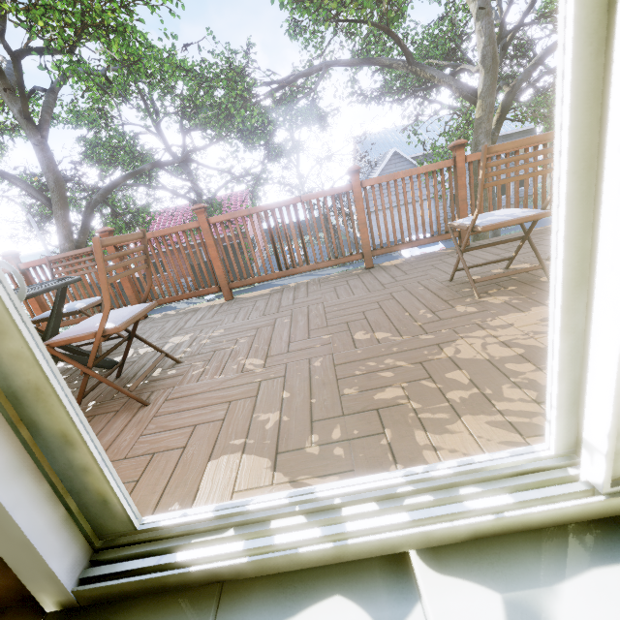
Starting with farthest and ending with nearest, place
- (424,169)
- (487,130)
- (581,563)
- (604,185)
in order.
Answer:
(487,130)
(424,169)
(581,563)
(604,185)

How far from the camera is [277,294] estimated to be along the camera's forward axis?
3.46 metres

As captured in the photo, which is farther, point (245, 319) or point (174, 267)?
point (174, 267)

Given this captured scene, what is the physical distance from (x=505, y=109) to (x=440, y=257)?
22.6 ft

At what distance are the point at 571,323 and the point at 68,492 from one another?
137cm

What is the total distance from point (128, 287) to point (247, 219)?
24096 millimetres

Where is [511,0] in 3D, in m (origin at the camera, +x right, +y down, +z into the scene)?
(8.39, -12.86, 12.88)

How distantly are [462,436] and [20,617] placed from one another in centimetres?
141

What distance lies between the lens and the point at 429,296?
7.76 ft

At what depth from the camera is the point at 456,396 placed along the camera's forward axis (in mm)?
1281

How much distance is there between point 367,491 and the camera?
878 millimetres

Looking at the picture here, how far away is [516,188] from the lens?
3348mm

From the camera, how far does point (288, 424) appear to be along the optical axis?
4.44ft

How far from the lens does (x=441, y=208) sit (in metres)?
22.3

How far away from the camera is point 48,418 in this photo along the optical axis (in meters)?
0.78

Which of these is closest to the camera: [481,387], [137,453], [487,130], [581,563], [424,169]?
[581,563]

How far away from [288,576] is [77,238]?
1144 centimetres

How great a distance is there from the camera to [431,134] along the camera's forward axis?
96.7 feet

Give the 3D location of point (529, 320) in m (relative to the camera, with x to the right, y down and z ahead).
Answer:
(1.22, 0.06, 1.72)

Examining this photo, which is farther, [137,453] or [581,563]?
[137,453]

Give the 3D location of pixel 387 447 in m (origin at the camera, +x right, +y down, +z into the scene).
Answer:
(0.28, 0.49, 1.12)

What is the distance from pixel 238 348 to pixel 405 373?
1.24 metres
